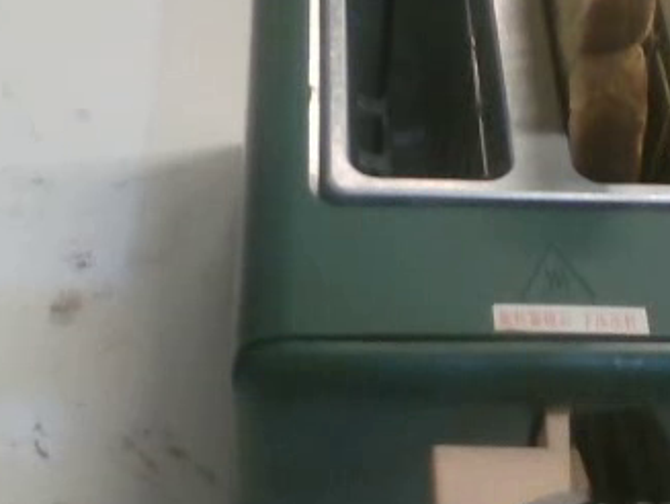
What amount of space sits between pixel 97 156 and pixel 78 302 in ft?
0.237

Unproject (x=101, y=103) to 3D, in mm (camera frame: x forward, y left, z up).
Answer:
(504, 93, 60)

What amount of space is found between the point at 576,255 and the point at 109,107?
296 mm

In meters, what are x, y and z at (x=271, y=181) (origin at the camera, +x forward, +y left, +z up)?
(0.261, 0.013, 0.015)

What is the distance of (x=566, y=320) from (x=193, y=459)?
19.0 centimetres

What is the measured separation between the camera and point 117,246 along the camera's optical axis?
1.490ft

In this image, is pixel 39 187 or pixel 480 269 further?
pixel 39 187

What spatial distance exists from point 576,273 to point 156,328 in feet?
0.709

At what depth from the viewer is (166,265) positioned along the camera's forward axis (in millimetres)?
449

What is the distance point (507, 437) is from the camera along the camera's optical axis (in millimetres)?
247

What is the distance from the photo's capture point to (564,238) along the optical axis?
250mm

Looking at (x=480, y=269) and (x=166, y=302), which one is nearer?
(x=480, y=269)

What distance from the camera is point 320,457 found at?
252 mm

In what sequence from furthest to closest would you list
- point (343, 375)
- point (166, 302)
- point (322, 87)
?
point (166, 302)
point (322, 87)
point (343, 375)

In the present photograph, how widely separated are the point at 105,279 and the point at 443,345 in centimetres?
23.4

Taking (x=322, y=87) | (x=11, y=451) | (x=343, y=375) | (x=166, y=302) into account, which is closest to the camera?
(x=343, y=375)

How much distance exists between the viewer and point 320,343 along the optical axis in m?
0.234

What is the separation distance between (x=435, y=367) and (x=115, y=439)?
0.193 metres

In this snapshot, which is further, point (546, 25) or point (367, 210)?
point (546, 25)

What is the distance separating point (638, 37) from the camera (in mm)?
255

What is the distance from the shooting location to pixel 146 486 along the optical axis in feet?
1.278

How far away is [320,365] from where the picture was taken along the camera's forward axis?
23.3 centimetres

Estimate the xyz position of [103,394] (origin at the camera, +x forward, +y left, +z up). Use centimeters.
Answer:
(41.1, 7.6, -4.7)
